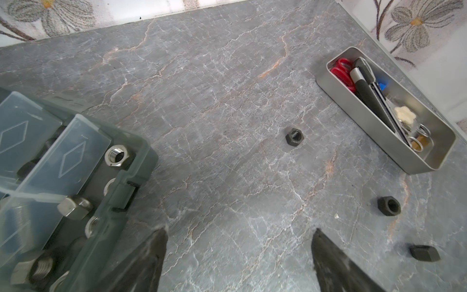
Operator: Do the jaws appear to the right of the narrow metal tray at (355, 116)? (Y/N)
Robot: N
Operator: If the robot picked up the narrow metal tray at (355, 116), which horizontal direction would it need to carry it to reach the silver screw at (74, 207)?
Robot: left
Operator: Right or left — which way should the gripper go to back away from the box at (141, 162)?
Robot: right
